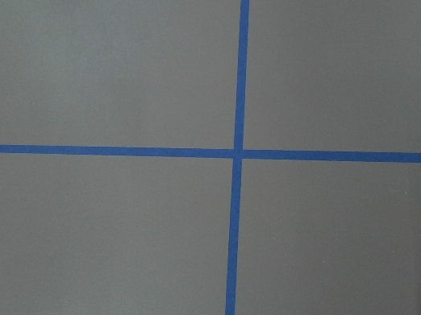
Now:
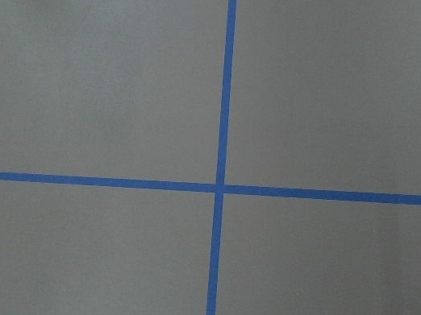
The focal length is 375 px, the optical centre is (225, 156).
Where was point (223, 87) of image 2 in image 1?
[238, 47]
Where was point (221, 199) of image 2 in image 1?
[240, 165]
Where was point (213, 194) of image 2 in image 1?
[231, 160]
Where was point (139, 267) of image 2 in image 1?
[155, 239]
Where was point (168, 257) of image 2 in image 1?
[185, 227]
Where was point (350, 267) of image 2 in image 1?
[380, 232]
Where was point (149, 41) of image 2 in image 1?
[159, 3]
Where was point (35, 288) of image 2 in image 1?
[45, 263]
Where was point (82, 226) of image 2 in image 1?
[93, 198]
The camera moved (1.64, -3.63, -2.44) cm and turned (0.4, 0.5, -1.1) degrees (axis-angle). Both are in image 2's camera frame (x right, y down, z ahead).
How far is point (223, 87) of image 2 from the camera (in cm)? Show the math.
In image 1: (238, 47)
Lens distortion: small
Without the rotation = (238, 47) rotated by (-0.4, -0.5, 1.1) degrees = (237, 50)
Disparity in y = 50 - 87 = -37 px
Pixels from centre = 50 - 156 = -106 px
Depth = (focal length * move down - pixels from centre * move ahead) / disparity = (375 * (-3.63) - (-106) * (-2.44)) / (-37) = (-1361.25 - 258.64) / (-37) = -1619.89 / (-37) = 43.8 cm
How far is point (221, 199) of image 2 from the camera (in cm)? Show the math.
In image 1: (240, 165)
Lens distortion: small
Without the rotation = (240, 165) rotated by (-0.4, -0.5, 1.1) degrees = (237, 168)
Disparity in y = 168 - 199 = -31 px
Pixels from centre = 168 - 156 = 12 px
Depth = (focal length * move down - pixels from centre * move ahead) / disparity = (375 * (-3.63) - 12 * (-2.44)) / (-31) = (-1361.25 - (-29.28)) / (-31) = -1331.97 / (-31) = 43.0 cm
